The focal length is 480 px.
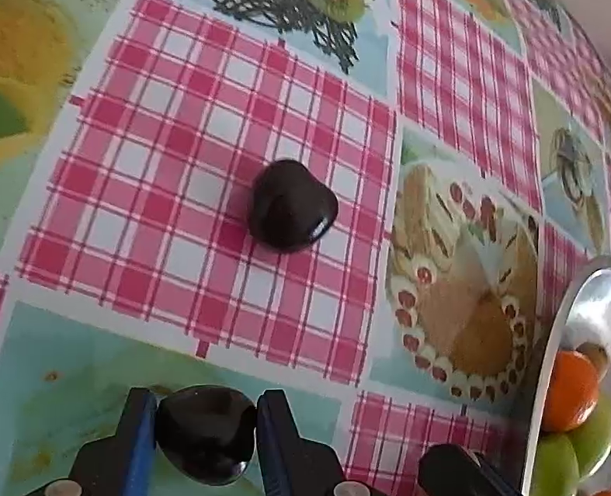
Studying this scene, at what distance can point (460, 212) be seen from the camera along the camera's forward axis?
0.22 meters

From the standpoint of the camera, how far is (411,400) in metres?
0.18

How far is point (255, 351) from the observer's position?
5.93 inches

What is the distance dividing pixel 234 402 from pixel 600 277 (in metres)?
0.23

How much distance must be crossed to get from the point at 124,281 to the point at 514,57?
312 mm

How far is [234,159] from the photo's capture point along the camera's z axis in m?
0.16

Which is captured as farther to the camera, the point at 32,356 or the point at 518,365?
the point at 518,365

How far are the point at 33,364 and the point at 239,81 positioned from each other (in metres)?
0.12

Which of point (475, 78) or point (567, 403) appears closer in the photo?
point (567, 403)

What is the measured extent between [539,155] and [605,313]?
0.371 feet

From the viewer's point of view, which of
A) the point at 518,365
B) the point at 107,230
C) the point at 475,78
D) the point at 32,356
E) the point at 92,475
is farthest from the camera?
the point at 475,78

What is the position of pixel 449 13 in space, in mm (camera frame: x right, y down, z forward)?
(100, -150, 274)

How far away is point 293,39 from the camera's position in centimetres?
19.5

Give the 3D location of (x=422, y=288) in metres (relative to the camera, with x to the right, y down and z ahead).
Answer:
(0.050, 0.016, 0.198)

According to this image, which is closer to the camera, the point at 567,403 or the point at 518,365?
the point at 567,403

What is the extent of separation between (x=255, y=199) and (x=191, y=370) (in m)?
0.06

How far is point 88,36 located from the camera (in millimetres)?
146

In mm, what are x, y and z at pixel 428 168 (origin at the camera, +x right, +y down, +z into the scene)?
(59, -37, 217)

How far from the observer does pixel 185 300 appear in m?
0.14

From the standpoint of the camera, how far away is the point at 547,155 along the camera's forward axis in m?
0.30

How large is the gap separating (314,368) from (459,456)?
0.196ft

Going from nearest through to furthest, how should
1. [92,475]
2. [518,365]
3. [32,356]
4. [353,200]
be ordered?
[92,475]
[32,356]
[353,200]
[518,365]

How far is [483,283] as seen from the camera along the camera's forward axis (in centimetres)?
22.1
